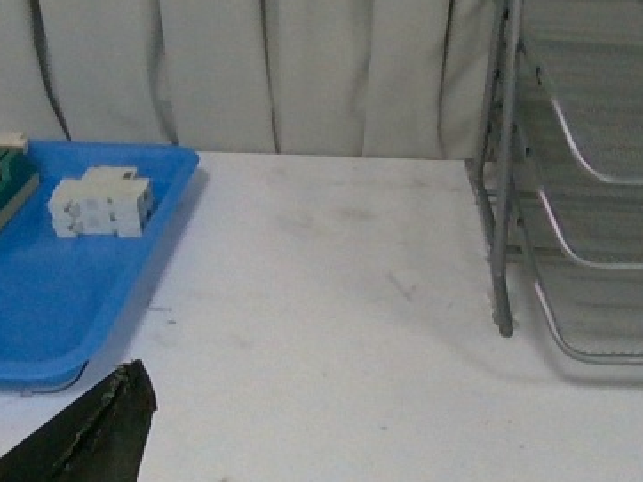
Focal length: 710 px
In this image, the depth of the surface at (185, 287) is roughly 22.0 inches.
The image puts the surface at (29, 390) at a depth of 18.2 inches.
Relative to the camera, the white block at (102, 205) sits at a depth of 23.9 inches.
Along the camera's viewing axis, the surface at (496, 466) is 16.0 inches out.
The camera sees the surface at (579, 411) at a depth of 17.4 inches.
